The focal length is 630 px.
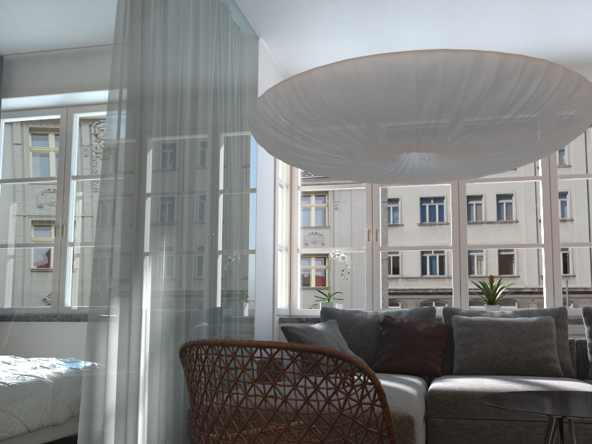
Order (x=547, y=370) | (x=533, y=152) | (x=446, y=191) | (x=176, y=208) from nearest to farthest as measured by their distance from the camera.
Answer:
(x=533, y=152)
(x=176, y=208)
(x=547, y=370)
(x=446, y=191)

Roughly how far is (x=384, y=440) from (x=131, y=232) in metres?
1.33

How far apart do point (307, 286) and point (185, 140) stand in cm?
6118

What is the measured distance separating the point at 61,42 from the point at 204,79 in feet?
4.33

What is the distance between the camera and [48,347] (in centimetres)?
205

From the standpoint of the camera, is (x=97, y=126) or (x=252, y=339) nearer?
(x=97, y=126)

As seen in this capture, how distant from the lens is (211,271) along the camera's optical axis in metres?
3.48

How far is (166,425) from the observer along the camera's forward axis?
2.86 meters

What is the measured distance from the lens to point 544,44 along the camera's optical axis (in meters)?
4.59

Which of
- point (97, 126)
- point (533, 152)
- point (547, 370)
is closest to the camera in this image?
point (97, 126)

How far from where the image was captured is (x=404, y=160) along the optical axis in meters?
2.83

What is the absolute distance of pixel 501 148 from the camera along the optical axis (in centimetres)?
249

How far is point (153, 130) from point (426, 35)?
242 cm

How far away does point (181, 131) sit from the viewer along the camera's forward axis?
317 cm

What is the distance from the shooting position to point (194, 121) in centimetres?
334

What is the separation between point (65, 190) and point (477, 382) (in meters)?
2.44

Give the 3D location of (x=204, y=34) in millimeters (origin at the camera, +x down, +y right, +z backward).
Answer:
(-1029, -502, -3528)

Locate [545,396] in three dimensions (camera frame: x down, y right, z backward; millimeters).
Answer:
(694, 995, -2434)

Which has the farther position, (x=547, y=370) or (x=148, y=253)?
(x=547, y=370)

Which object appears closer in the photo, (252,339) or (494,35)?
(252,339)

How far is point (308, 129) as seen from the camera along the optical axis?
2421 millimetres

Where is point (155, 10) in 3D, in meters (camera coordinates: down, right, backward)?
(-0.97, -0.64, -2.94)

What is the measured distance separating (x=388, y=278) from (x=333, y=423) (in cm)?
6136
